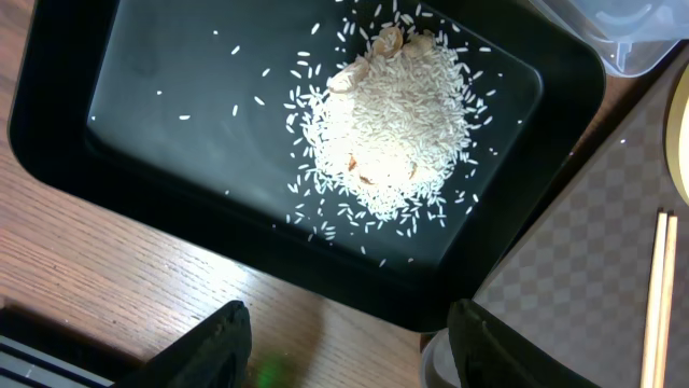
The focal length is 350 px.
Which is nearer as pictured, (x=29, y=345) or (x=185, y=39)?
(x=185, y=39)

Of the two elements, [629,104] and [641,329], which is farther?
[641,329]

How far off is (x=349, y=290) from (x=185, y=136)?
141 millimetres

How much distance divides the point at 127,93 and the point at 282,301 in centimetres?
17.1

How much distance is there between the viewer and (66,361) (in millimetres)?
248

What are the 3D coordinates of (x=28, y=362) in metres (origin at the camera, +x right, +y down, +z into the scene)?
(-0.223, 0.118, 0.243)

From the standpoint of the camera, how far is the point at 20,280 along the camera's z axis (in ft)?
0.81

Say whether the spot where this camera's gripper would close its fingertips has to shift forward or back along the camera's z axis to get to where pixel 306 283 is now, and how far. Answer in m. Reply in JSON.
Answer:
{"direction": "forward", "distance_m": 0.114}

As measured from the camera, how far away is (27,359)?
24.4 centimetres

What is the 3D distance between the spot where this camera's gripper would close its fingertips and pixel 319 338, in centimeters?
19.2

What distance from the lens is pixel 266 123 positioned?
216 millimetres

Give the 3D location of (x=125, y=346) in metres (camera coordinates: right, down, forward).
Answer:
(-0.170, 0.116, 0.265)

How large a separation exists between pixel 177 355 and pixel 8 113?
24.3cm

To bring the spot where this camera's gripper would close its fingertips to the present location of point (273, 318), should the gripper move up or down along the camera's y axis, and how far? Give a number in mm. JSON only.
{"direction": "down", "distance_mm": 59}

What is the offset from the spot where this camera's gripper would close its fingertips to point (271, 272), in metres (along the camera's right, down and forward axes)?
(-0.043, 0.012, 0.109)

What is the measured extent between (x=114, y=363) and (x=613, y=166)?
0.39m

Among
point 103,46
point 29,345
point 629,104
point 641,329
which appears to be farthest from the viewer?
point 641,329

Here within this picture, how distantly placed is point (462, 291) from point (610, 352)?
0.16 m

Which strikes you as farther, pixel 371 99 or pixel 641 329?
pixel 641 329

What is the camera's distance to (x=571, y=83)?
197 millimetres

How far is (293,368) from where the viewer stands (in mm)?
277

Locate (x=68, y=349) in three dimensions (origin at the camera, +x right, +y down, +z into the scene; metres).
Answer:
(-0.206, 0.114, 0.256)

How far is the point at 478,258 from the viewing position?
0.23 meters

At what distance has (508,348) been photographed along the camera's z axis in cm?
6.5

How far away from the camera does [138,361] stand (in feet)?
0.88

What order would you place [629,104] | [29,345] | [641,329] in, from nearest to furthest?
[629,104] → [29,345] → [641,329]

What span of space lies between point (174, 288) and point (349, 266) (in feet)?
0.42
